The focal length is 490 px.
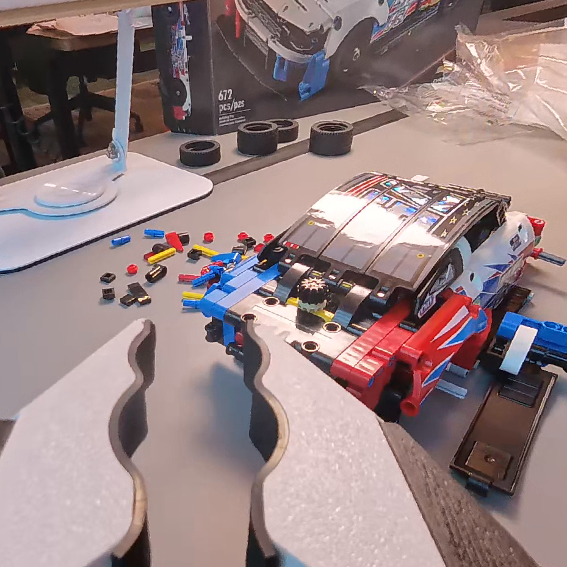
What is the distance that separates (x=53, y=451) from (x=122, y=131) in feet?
1.479

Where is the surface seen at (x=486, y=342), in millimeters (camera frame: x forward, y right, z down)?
(280, 103, 34)

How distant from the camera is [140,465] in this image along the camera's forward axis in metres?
0.202

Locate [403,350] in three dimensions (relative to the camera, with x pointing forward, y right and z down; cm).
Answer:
(20.6, 4.5, 2.9)

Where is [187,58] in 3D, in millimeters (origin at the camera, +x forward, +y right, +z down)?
(576, -112, -238)

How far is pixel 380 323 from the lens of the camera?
21.9cm

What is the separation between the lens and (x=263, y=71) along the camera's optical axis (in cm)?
60.8

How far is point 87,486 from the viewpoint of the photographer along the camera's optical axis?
0.072 m

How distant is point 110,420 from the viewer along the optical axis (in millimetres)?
86

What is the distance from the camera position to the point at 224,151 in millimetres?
565

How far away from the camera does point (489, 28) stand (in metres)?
0.956

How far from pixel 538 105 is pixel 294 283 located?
0.415 meters

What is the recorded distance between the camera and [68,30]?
1611 mm

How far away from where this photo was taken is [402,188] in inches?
11.24
